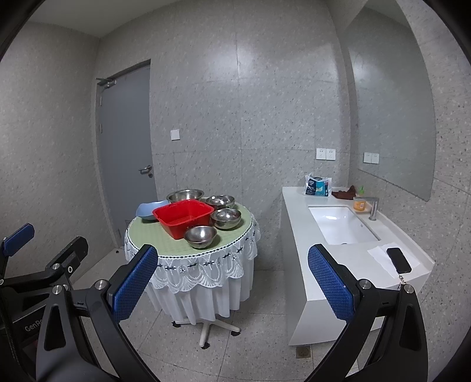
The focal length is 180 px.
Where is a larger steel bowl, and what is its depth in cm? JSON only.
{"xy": [179, 195], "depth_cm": 94.7}
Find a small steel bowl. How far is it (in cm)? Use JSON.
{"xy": [200, 236], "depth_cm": 61.1}
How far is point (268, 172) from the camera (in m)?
1.422
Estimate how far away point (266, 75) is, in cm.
120.9
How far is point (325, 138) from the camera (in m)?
1.263
